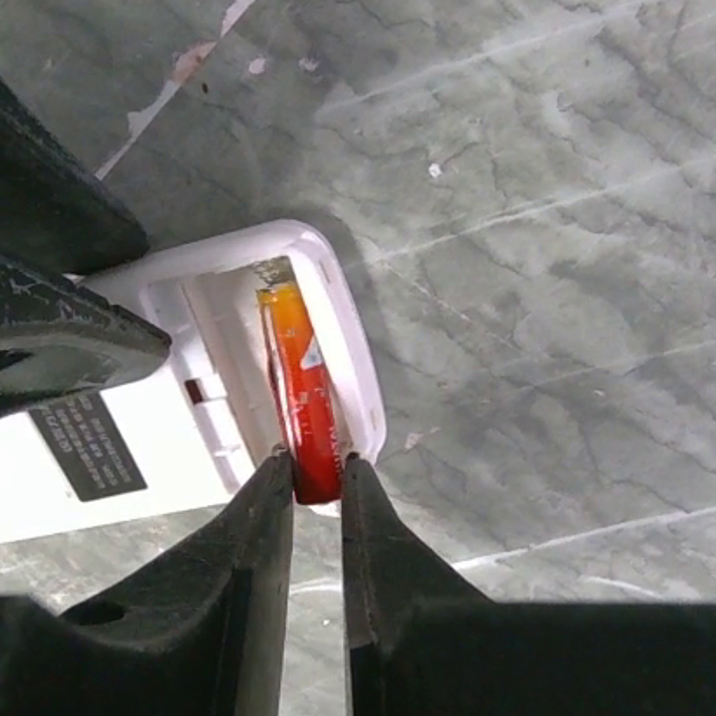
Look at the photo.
### Edge to edge, how wide is the reddish-orange battery at (293,356) (inches)?
0.4 inches.

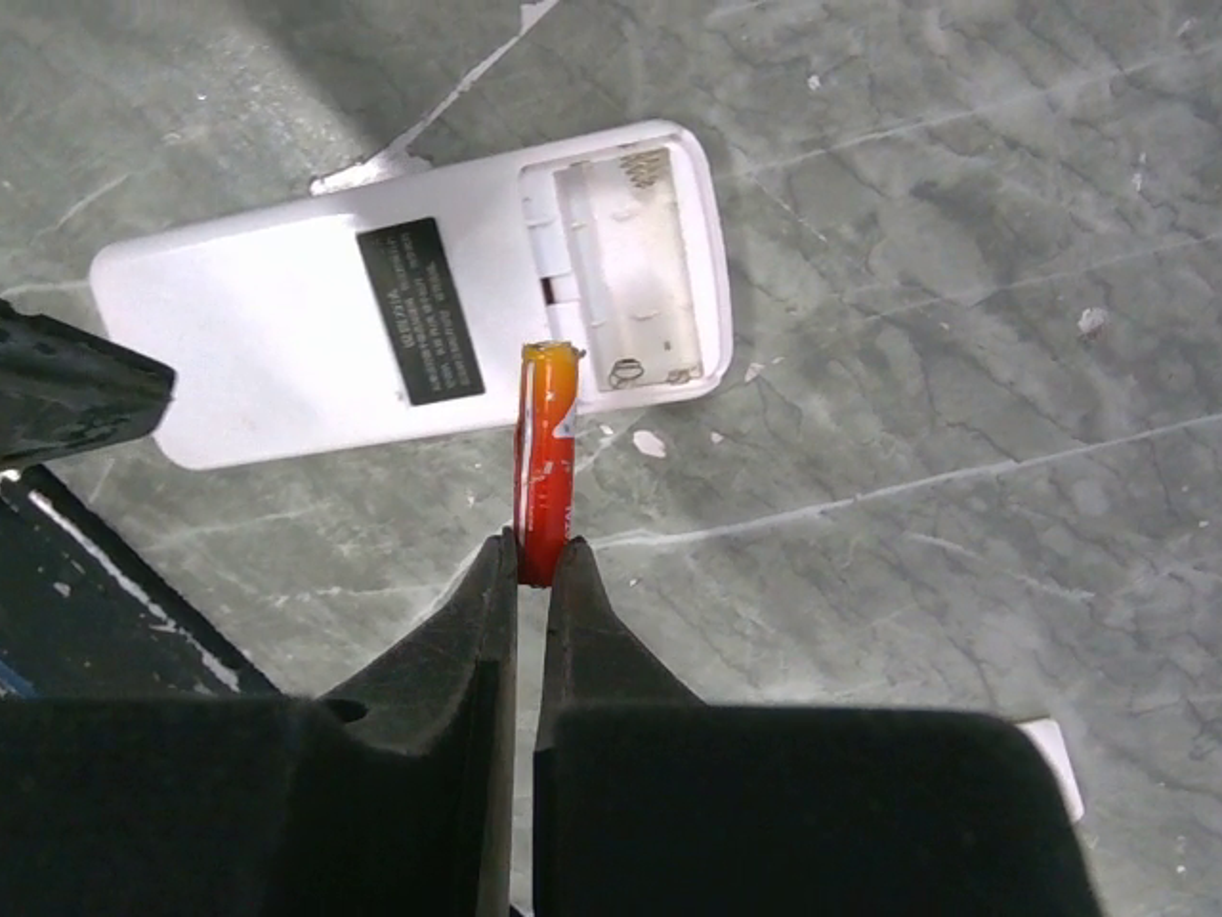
### Edge to edge, how wide is the dark label at (405,256) (inches)?
0.7 inches.

